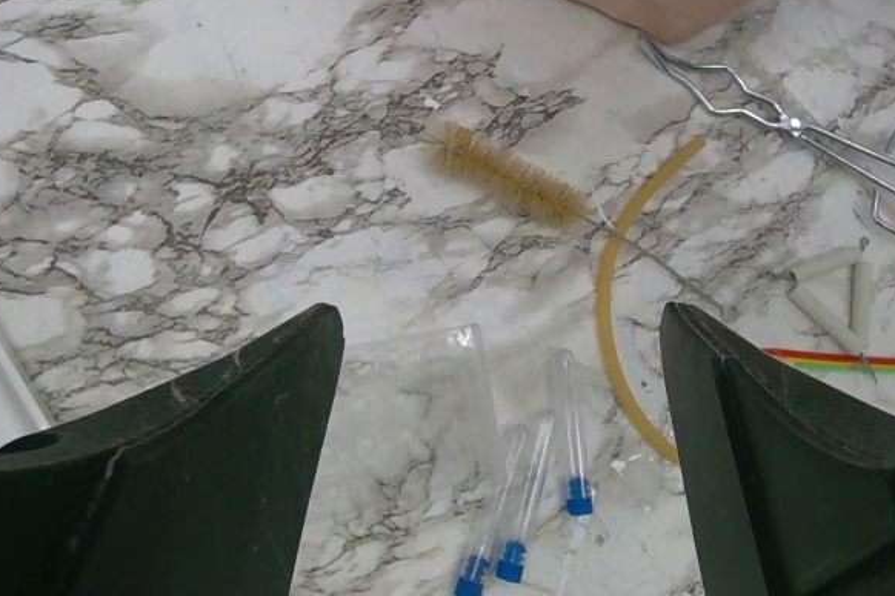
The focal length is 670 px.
Suppose the long tan rubber tube at 651,433 was the goal and the gripper had been traveling to the right as the camera sees it. Has it stopped short or overshot?
stopped short

If you cut the picture in two and binned the half with the long tan rubber tube at 651,433, which half, right or left, did you bin?
right

